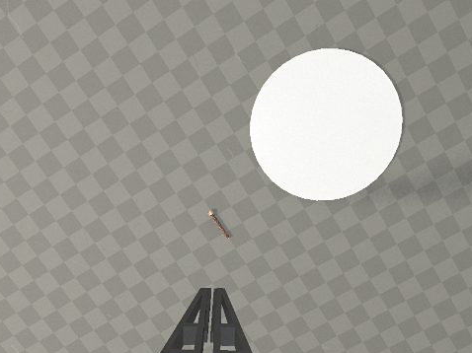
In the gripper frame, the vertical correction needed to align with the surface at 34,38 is 13 cm up.
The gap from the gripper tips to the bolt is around 10 cm.
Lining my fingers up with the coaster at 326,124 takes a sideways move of 8 cm to the right.
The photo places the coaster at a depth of 23 cm.
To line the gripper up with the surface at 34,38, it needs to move 13 cm to the left.
